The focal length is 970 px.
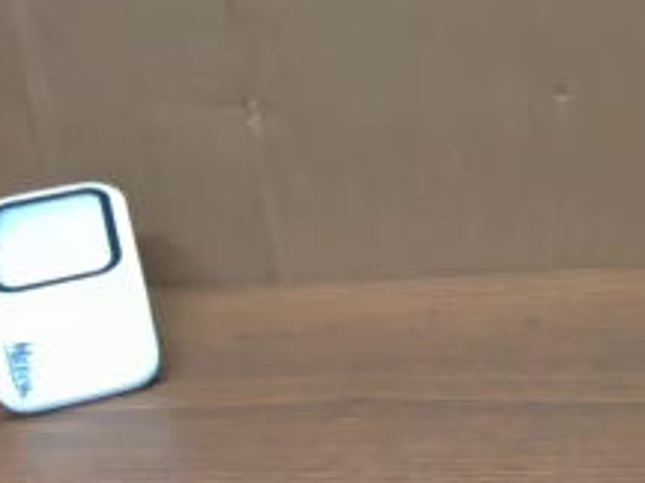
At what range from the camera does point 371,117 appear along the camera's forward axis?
1.997ft

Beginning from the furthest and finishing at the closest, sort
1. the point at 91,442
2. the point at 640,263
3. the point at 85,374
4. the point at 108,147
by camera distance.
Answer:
the point at 108,147
the point at 640,263
the point at 85,374
the point at 91,442

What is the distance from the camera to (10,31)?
25.09 inches

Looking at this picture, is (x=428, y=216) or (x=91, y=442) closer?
(x=91, y=442)

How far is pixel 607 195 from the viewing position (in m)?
0.594

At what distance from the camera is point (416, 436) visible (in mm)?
461

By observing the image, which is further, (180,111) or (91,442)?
(180,111)

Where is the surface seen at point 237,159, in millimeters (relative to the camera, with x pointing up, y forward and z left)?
(52, 639, 53)

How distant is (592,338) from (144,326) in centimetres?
24.7

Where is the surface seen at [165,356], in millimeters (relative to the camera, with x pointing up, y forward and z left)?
(-69, 579, 91)

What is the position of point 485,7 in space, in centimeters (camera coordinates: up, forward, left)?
(13.6, 56.9, -9.6)

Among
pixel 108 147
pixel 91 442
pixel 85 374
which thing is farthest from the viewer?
pixel 108 147

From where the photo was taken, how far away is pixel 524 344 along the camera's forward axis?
1.748ft

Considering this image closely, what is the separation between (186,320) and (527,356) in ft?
0.738

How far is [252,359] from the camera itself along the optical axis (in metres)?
0.563

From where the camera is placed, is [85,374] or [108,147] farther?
[108,147]

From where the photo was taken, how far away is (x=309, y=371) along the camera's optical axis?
53.8 centimetres

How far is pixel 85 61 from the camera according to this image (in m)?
0.635

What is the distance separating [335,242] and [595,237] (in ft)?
0.555

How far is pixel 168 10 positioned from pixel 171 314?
7.48 inches

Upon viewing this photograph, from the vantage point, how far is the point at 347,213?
636mm

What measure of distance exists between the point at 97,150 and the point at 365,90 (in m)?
0.186

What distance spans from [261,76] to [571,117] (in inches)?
7.59
